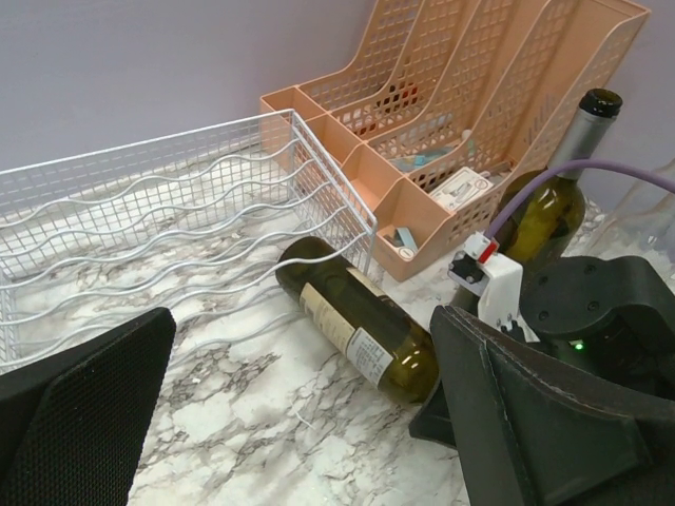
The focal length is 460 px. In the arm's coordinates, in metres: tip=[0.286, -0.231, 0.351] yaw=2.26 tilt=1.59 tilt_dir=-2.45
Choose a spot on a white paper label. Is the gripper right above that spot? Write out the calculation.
White paper label: pixel (368, 355)
Spot straight below the gripper: below the image
Offset right in the image: about 0.073 m
Offset up in the image: about 0.128 m
Image right, in the arm's axes = (cos(yaw), sin(yaw)) = (cos(2.26), sin(2.26)) = (-0.636, 0.772)
Image up, in the arm's axes = (-sin(yaw), cos(yaw)) = (-0.772, -0.636)
Move = offset right * image right + offset up * image up = 0.073 * (-0.636, 0.772) + 0.128 * (-0.772, -0.636) = (-0.145, -0.025) m
Goal = tip + move = (0.286, -0.231) + (-0.145, -0.025) = (0.141, -0.256) m
Distance to move = sqrt((-0.145)^2 + (-0.025)^2) = 0.147 m
Lined up (within 0.02 m)? 0.147 >= 0.02, so no
